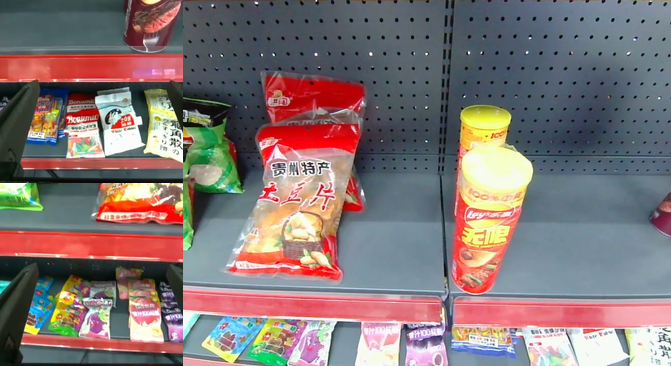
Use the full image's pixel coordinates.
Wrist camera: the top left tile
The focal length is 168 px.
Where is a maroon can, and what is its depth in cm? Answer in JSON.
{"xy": [149, 23], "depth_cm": 20.9}
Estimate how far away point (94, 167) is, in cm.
56.2
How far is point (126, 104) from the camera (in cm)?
63.3
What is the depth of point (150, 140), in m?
0.567
